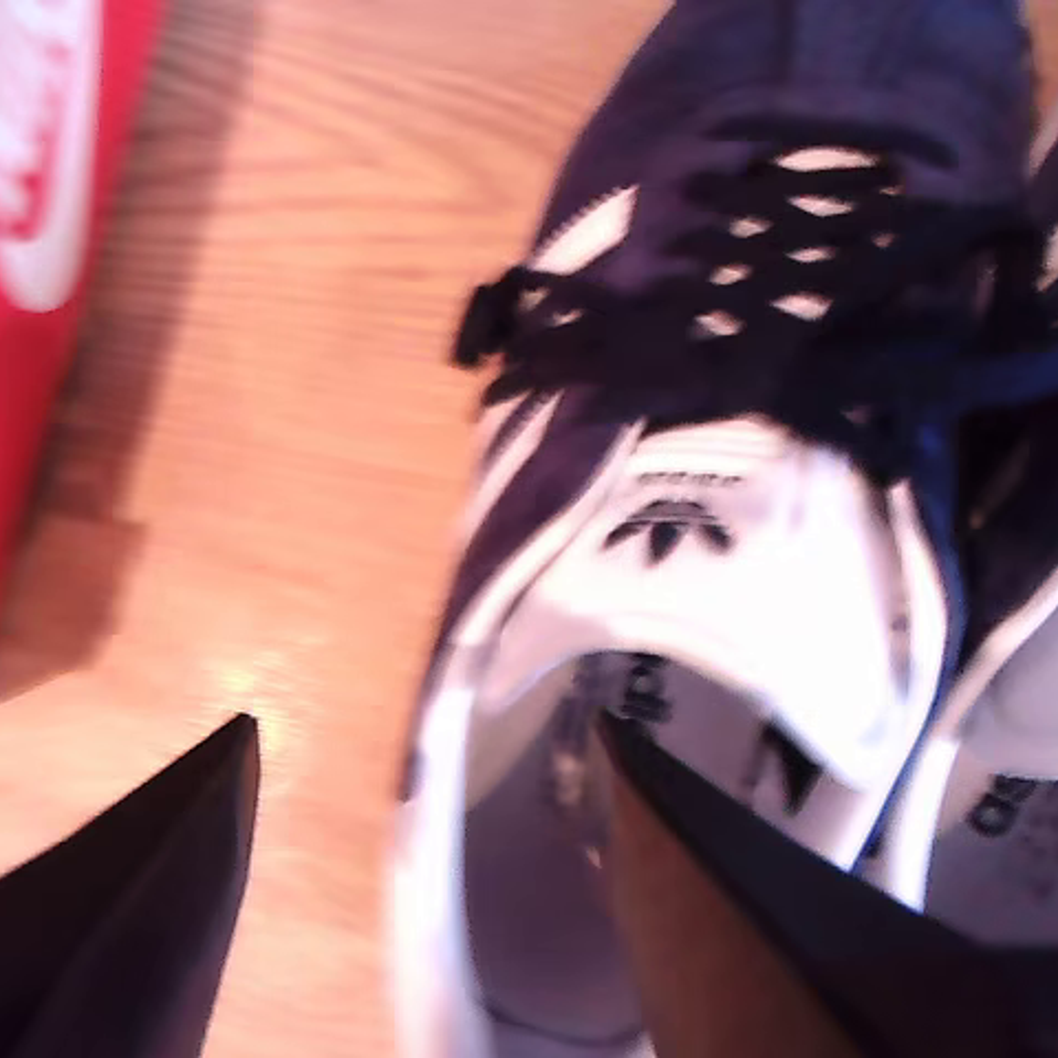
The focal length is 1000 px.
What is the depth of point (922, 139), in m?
0.171
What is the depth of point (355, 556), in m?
0.259
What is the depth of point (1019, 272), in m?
0.160
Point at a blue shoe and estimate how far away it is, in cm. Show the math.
Pixel: (710, 556)
Edge pixels: (471, 497), (955, 557)
Size in the image = sqrt((955 - 471)**2 + (557 - 497)**2) = 488 px
True size ~ 7.4 cm
Depth = focal length * true size / size in the image = 1000 * 7.4 / 488 = 15.2 cm
